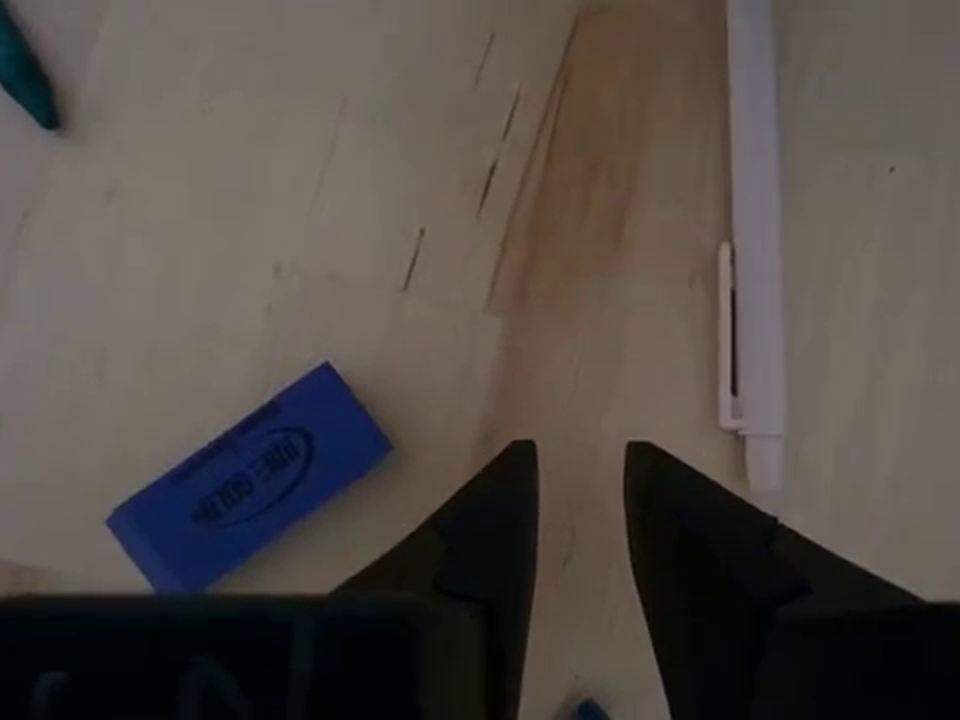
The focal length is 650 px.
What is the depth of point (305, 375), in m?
0.125
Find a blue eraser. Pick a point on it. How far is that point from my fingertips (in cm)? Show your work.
Where the fingertips would meet: pixel (592, 479), depth ≈ 11.0 cm
Blue eraser: pixel (309, 443), depth ≈ 11.9 cm
Forward = object depth - fingertip depth = 11.9 - 11.0 = 0.9 cm
Right of the fingertips ≈ -5.1 cm
Down from the fingertips ≈ -0.5 cm
Total distance = sqrt(forward^2 + right^2 + down^2) = sqrt(0.9^2 + (-5.1)^2 + (-0.5)^2) = 5.2 cm
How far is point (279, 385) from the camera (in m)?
0.125
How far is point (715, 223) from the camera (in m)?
0.137
